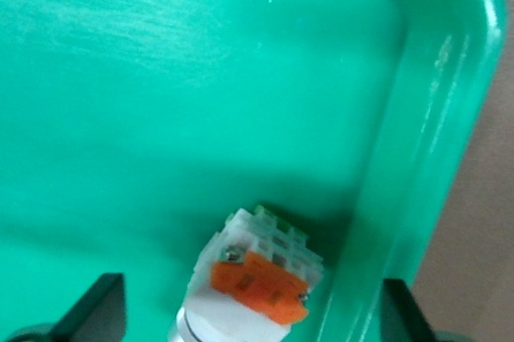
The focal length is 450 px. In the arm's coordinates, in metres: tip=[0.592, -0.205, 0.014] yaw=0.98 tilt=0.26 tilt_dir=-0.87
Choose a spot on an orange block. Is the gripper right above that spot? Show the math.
Orange block: at (250, 287)
Spot straight below the gripper: (253, 304)
Gap right in the image ≈ 0.001 m
Gap up in the image ≈ 0.016 m
Image right, in the arm's axes = (cos(yaw), sin(yaw)) = (cos(0.98), sin(0.98)) = (0.557, 0.830)
Image up, in the arm's axes = (-sin(yaw), cos(yaw)) = (-0.830, 0.557)
Move = gap right · image right + gap up · image up = 0.001 · (0.557, 0.830) + 0.016 · (-0.830, 0.557) = (-0.013, 0.010) m
Goal = tip + move = (0.592, -0.205) + (-0.013, 0.010) = (0.579, -0.195) m
Length of the move = √((-0.013)² + 0.010²) = 0.016 m
Lined up (within 0.02 m)? 0.016 < 0.02, so yes
